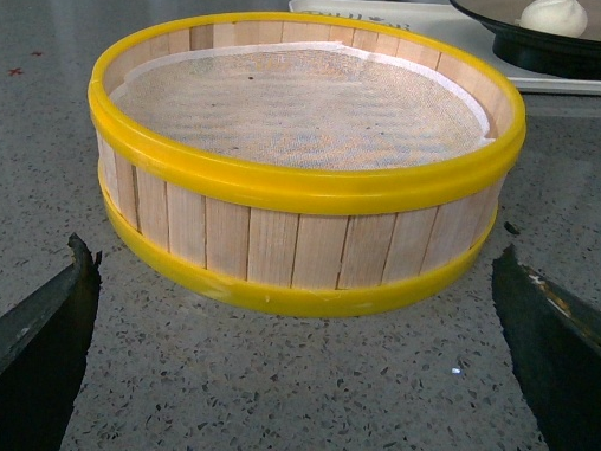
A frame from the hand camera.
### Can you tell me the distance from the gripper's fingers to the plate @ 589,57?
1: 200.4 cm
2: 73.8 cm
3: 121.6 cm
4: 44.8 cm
4

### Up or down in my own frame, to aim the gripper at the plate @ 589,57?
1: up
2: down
2

